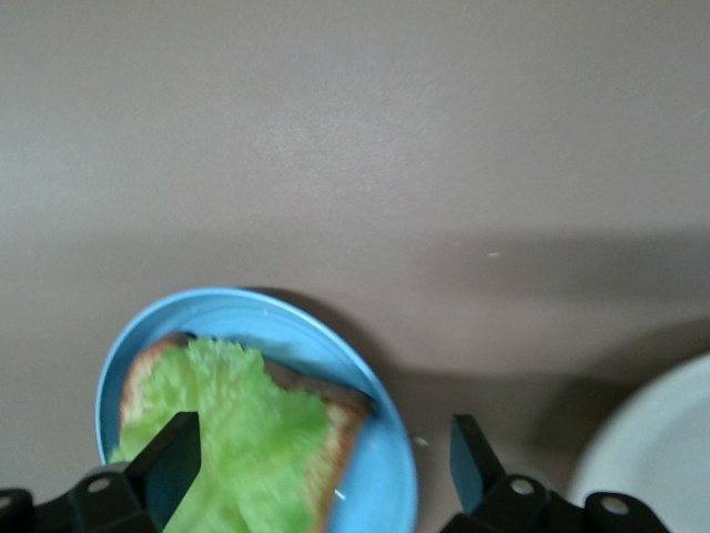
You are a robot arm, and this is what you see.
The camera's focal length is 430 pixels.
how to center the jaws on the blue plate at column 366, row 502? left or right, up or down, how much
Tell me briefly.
That's 17 millimetres to the right and 93 millimetres down.
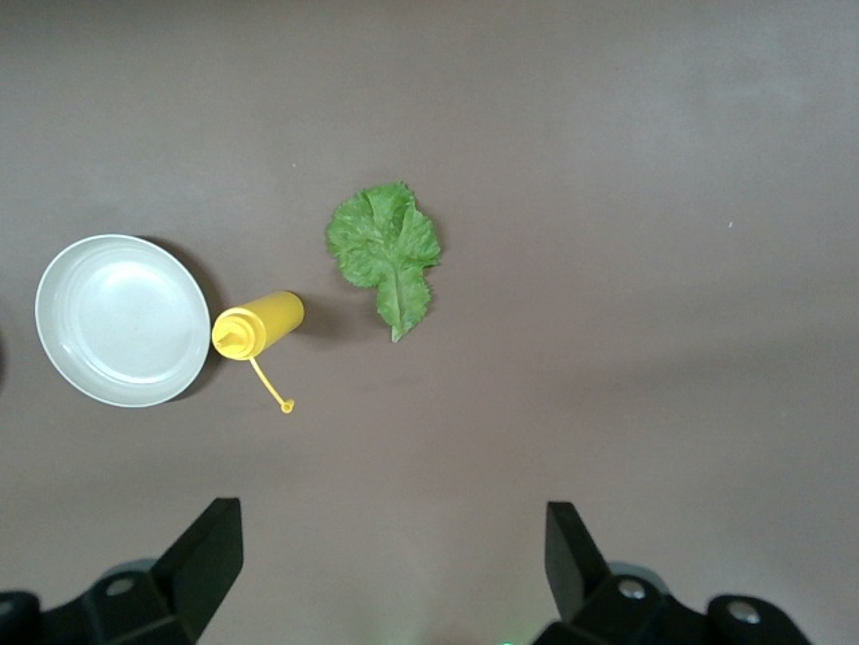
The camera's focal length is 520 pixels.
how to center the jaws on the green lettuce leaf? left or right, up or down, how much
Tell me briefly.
That's 39 millimetres to the left and 101 millimetres up.
